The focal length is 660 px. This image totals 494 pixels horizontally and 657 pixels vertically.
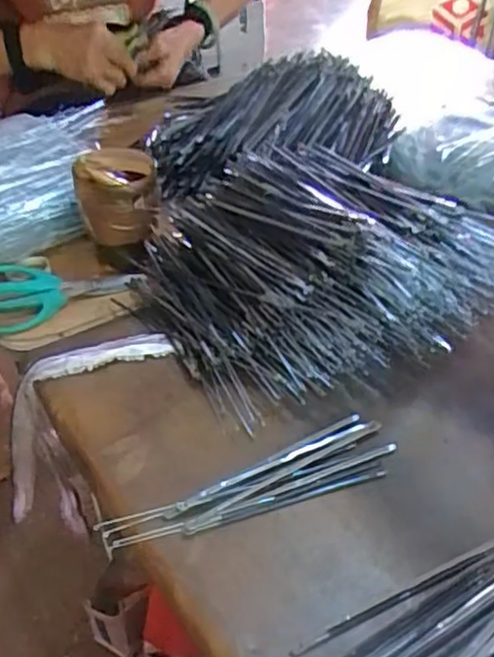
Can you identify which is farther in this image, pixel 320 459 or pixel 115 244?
pixel 115 244

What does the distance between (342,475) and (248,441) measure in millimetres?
84

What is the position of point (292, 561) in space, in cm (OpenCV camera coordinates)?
(3.4, 17.3, 46.5)

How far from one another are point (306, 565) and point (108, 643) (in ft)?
2.340

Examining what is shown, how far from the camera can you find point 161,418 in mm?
573

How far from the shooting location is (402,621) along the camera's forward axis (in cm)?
42.6

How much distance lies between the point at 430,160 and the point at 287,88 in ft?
0.666

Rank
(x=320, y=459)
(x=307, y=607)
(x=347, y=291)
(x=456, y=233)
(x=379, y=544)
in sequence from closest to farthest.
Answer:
(x=307, y=607) < (x=379, y=544) < (x=320, y=459) < (x=347, y=291) < (x=456, y=233)

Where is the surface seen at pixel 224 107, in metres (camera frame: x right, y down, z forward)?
(-0.031, -0.281, 0.935)

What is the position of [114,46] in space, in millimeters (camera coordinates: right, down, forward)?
(-184, -378, 995)

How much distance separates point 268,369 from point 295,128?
0.378 metres

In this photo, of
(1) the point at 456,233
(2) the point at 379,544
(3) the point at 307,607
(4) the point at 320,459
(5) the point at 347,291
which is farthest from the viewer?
(1) the point at 456,233

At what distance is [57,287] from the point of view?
2.337 ft

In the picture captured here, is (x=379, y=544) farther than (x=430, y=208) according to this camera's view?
No

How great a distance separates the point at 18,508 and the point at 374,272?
0.514m

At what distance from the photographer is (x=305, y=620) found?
427 millimetres

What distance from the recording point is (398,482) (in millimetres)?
530

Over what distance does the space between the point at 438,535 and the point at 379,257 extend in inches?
9.97

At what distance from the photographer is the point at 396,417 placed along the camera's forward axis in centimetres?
58.5

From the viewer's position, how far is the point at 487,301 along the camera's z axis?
2.225 feet

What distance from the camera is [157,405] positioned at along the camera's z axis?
58.3 cm

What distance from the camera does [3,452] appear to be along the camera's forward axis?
122.4 cm

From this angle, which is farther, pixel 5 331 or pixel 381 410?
pixel 5 331
